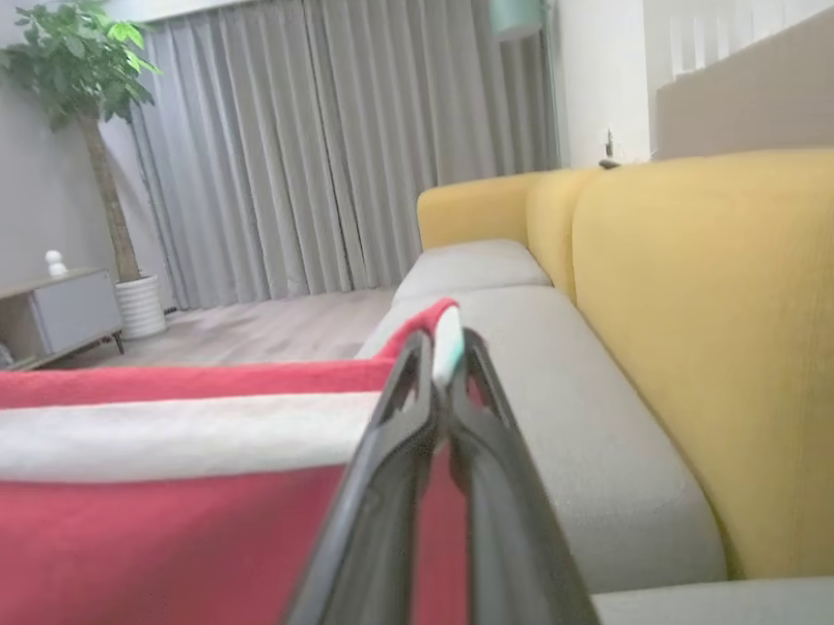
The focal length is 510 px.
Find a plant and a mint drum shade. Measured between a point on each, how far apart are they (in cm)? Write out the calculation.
Plant: pixel (76, 63), depth ~ 265.7 cm
Mint drum shade: pixel (513, 6), depth ~ 276.1 cm
Difference across the image ~ 235.9 cm
Depth difference = 276.1 - 265.7 = 10.4 cm
Distance = sqrt(difference across the image**2 + depth difference**2) = sqrt(235.9**2 + 10.4**2) = 236.1 cm
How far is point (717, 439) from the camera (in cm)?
58.8
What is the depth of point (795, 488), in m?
0.480
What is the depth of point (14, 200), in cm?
264.4
